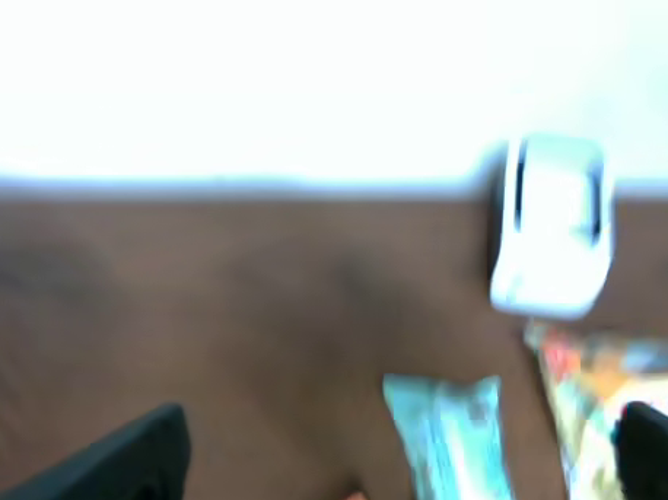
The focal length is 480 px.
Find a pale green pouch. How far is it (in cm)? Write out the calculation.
Pixel: (447, 414)
Opposite edges: (408, 456), (500, 442)
Size in the image = sqrt((500 - 408)^2 + (456 - 442)^2) = 93 px
True size ≈ 6.1 cm
Distance from the camera = focal length * true size / size in the image = 480 * 6.1 / 93 = 31.5 cm
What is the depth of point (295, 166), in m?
0.447
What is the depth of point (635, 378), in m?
0.291
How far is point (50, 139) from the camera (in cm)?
39.9
